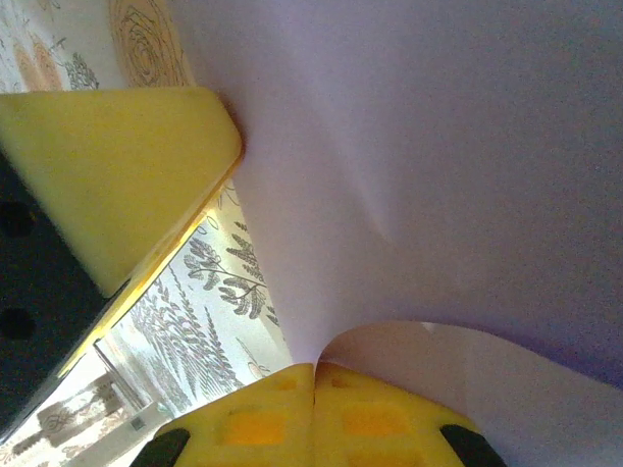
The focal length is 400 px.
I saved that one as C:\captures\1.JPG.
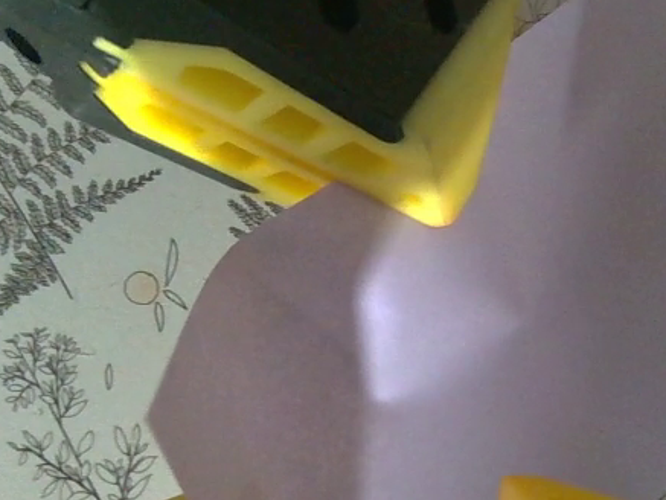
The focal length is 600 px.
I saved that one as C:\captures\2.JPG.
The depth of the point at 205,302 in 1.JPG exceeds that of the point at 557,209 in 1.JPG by 10.2 cm.
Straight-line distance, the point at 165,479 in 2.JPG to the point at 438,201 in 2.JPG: 8.4 cm.
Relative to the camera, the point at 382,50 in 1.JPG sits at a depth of 5.3 cm.
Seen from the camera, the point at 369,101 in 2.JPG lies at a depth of 7.4 cm.
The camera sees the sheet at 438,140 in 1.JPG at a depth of 5.3 cm.
